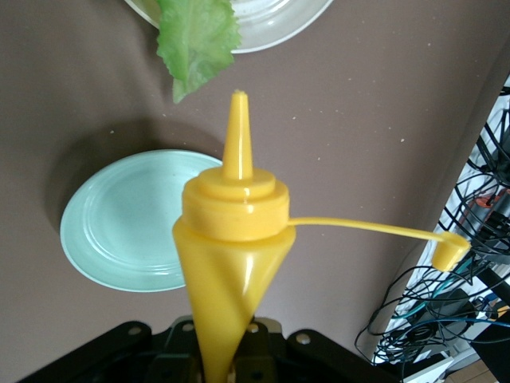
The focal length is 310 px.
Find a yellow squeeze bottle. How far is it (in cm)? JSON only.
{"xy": [234, 237], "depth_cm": 10.0}
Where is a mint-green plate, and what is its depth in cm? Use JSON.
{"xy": [119, 219], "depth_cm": 32.3}
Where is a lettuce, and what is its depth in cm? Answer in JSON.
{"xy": [199, 36], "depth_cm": 21.8}
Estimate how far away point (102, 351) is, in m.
0.101
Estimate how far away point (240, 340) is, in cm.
10.7
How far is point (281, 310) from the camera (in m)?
0.584
